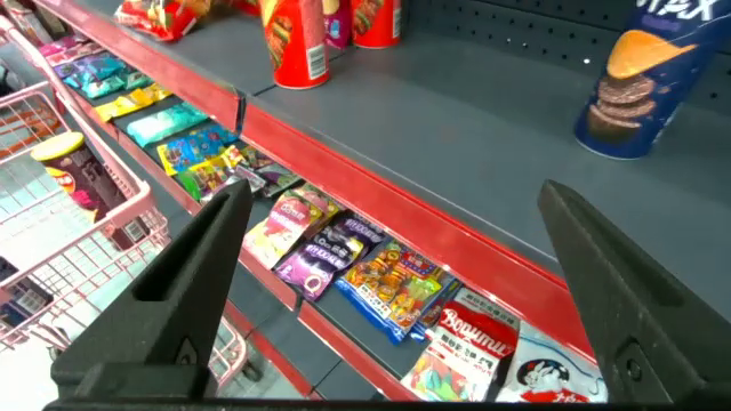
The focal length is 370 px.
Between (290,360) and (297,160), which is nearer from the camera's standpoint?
(297,160)

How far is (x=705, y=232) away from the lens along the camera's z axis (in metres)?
0.267

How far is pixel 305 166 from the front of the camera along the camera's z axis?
1.160 feet

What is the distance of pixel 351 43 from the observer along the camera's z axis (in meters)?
0.512

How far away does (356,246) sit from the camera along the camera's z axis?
0.768m

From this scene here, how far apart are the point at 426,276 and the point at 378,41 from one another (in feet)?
1.336

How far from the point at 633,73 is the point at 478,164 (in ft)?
0.419

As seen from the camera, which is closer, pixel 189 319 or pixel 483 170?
pixel 189 319

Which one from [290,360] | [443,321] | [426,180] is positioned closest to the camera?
[426,180]

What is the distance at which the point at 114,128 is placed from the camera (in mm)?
1112

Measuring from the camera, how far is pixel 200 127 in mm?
1126

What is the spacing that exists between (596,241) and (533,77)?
410 mm

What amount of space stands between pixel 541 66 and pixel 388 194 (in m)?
0.305

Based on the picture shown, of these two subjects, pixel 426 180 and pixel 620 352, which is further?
pixel 426 180

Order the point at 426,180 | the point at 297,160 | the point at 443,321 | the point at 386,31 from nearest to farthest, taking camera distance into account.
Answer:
the point at 426,180 → the point at 297,160 → the point at 386,31 → the point at 443,321

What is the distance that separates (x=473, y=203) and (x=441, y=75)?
0.222m

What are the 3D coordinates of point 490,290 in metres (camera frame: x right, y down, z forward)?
(0.086, 0.059, 0.264)

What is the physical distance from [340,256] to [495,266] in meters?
0.520

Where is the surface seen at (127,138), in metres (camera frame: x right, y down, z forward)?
(-0.692, -0.193, 1.091)

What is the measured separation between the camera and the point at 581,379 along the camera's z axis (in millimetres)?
555

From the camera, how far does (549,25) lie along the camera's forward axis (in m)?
0.446

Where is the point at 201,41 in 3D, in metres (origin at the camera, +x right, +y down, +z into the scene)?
(-0.231, -0.230, 0.529)

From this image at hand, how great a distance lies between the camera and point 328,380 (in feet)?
3.259
